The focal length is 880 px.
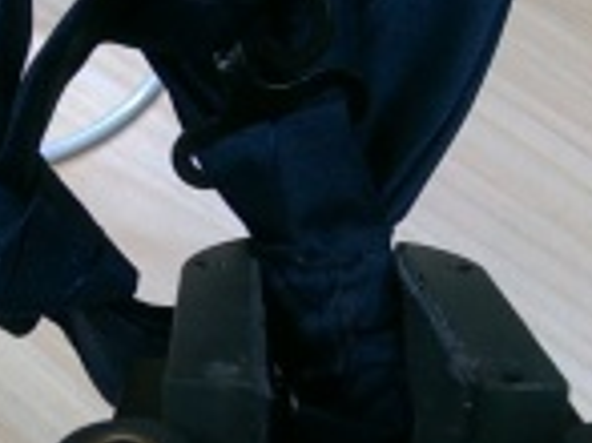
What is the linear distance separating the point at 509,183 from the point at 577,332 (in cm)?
5.2

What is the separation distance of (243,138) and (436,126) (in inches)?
0.91

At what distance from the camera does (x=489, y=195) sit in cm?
28.4

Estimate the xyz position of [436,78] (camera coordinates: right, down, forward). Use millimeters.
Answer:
(16, -16, 100)

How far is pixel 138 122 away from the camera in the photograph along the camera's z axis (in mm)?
279

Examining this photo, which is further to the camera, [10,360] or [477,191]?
[477,191]

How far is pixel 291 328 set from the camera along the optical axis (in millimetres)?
95

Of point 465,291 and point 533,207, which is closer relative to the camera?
point 465,291

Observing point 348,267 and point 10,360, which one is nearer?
point 348,267

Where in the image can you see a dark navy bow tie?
(283, 42)

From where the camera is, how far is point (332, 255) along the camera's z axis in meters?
0.094

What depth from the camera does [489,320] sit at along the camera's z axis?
0.086m

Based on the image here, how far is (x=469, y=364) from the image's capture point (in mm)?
77

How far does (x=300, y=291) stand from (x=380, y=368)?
1.2 cm

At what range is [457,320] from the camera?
0.085m

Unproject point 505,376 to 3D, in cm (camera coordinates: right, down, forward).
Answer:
(1.8, 1.3, 7.6)

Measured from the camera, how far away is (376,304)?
95mm
